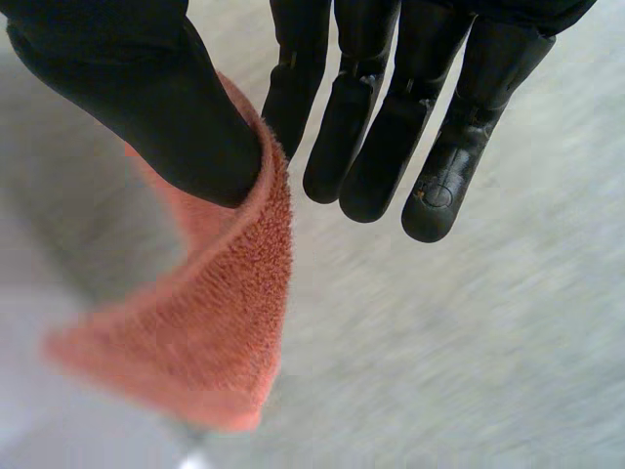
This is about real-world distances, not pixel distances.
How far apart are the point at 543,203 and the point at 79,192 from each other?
0.726m

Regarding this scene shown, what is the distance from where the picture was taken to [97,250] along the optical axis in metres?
0.595

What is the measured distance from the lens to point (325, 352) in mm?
574

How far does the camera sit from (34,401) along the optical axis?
0.452 meters

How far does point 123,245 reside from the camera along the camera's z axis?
0.595m

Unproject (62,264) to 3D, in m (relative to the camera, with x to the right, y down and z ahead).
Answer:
(-0.385, 0.051, 0.595)

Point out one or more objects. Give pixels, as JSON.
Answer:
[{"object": "orange towel", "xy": [216, 333]}]

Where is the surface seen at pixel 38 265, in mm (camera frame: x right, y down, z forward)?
(-422, 53, 595)

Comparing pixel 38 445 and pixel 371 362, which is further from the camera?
pixel 371 362

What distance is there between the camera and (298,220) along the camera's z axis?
59.1cm

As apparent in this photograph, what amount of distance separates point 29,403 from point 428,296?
0.532 m

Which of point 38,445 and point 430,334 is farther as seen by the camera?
point 430,334

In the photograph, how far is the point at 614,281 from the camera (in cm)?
57.9

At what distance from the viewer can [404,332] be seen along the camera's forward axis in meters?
0.573

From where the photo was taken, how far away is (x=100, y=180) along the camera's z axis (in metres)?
0.605

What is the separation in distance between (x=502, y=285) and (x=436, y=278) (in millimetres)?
105

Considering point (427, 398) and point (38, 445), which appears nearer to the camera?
point (38, 445)

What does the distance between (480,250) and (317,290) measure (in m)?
0.253
